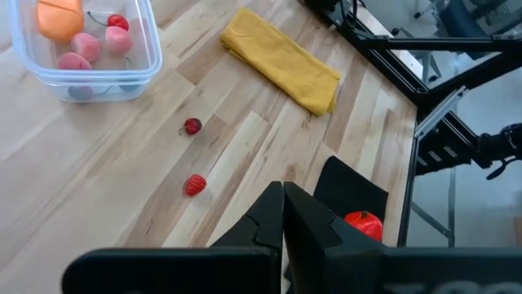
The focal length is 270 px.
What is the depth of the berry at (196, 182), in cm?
32.9
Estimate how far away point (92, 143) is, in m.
0.303
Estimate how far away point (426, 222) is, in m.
1.983
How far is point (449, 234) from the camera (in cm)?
207.0
